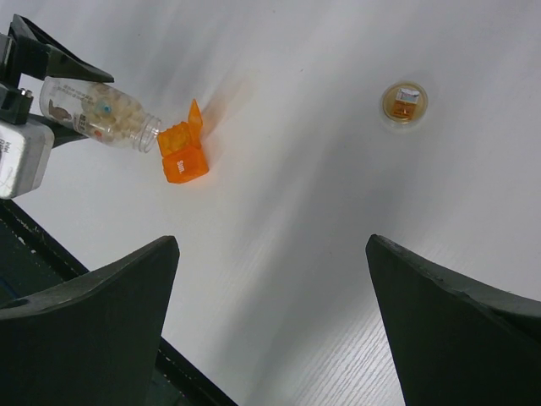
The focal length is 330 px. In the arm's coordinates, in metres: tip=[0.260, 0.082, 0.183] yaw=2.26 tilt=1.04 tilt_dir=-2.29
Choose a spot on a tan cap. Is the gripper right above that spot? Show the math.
Tan cap: at (404, 103)
Spot straight below the gripper: (321, 246)
Gap right in the image ≈ 0.077 m
Gap up in the image ≈ 0.123 m
Image right, in the arm's axes = (cos(yaw), sin(yaw)) = (cos(2.26), sin(2.26)) = (-0.636, 0.772)
Image up, in the arm's axes = (-sin(yaw), cos(yaw)) = (-0.772, -0.636)
Move = gap right * image right + gap up * image up = 0.077 * (-0.636, 0.772) + 0.123 * (-0.772, -0.636) = (-0.144, -0.019) m
Goal = tip + move = (0.260, 0.082) + (-0.144, -0.019) = (0.116, 0.063) m
Distance to move = sqrt((-0.144)^2 + (-0.019)^2) = 0.145 m
Lined up (within 0.02 m)? 0.145 >= 0.02, so no
